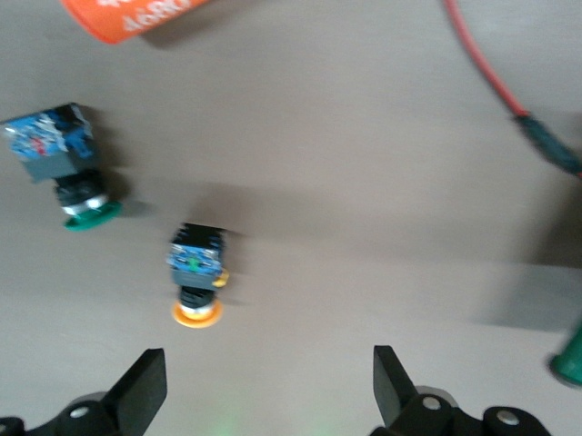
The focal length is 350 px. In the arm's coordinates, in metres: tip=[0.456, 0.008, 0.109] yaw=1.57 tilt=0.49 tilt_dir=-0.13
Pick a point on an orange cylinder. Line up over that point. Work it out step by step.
Orange cylinder: at (112, 20)
Where the gripper would land: (289, 218)
Offset right in the picture ≈ -0.079 m
Offset up in the picture ≈ 0.134 m
Picture right, in the arm's axes = (cos(yaw), sin(yaw)) = (cos(1.57), sin(1.57)) = (0.001, 1.000)
Picture up, in the arm's axes = (-sin(yaw), cos(yaw)) = (-1.000, 0.001)
Move = offset right × picture right + offset up × picture up = -0.079 × (0.001, 1.000) + 0.134 × (-1.000, 0.001) = (-0.134, -0.079) m
Target = tip + move = (0.456, 0.008) + (-0.134, -0.079) = (0.322, -0.071) m
Distance to move = √((-0.134)² + (-0.079)²) = 0.156 m
Lined up before moving (within 0.02 m)? 0.156 ≥ 0.02, so no
